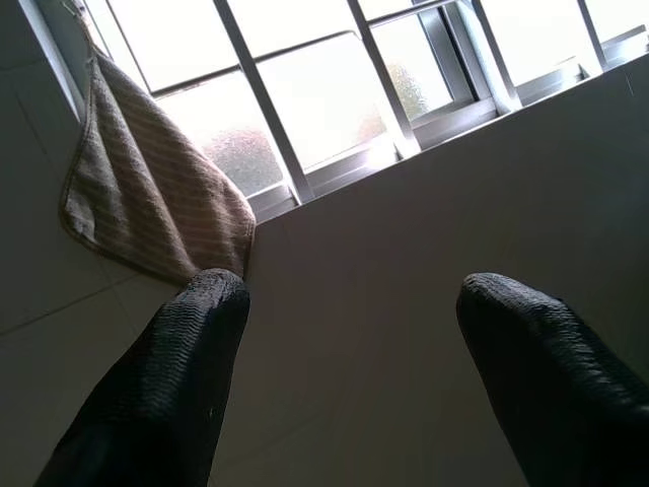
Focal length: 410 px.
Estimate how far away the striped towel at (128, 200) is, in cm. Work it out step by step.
Physical span ≈ 15.5 cm
Endpoints: (83, 243), (190, 142)
Span in pixels = √((190 − 83)² + (243 − 142)²) = 147 px
Distance from the camera = focal length × physical span ÷ span in pixels = 410 × 15.5 ÷ 147 = 43.2 cm
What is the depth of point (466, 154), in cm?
52.7
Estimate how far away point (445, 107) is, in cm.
64.4
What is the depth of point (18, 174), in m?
0.400
